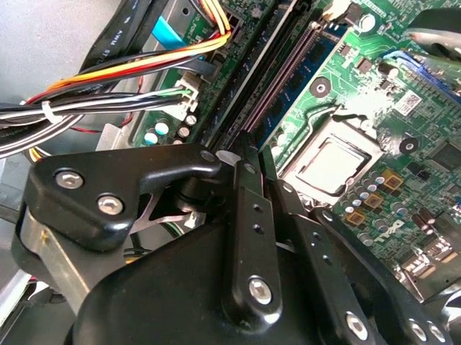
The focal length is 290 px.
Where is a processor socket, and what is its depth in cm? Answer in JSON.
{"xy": [335, 157], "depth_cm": 18.3}
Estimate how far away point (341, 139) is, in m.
0.177
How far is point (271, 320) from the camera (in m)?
0.064
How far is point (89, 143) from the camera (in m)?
0.195
